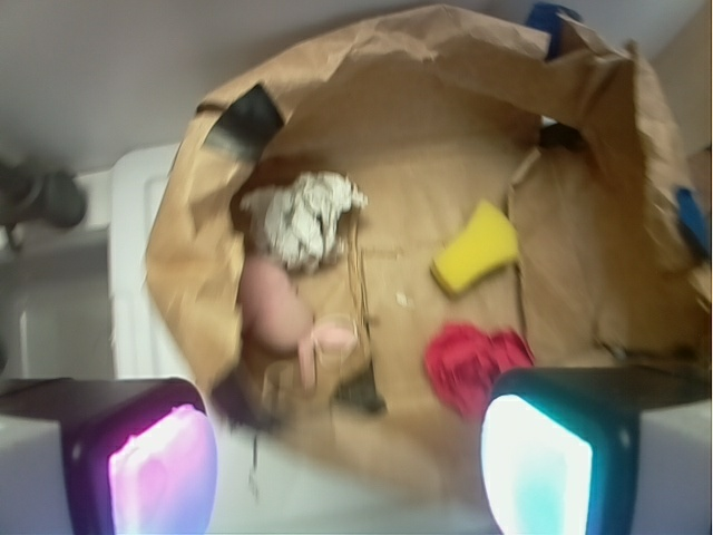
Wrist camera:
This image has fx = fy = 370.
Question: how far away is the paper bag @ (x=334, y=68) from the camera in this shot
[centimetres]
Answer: approximately 17.2cm

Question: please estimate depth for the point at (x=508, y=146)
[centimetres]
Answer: approximately 26.5cm

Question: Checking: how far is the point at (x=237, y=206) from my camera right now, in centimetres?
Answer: approximately 23.8cm

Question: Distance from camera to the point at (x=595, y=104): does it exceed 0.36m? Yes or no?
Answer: no

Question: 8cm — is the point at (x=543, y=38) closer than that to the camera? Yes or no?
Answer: no

